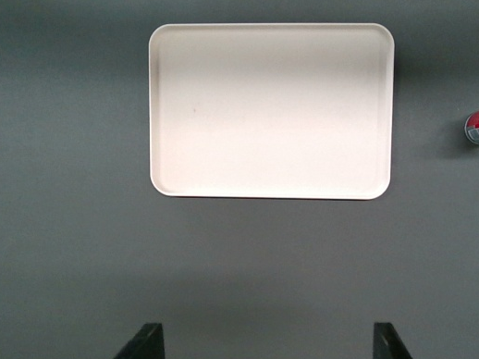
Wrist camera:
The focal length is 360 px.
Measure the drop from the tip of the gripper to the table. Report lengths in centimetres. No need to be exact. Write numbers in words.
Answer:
forty-one centimetres
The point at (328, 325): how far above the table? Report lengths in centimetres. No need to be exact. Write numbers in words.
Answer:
zero centimetres
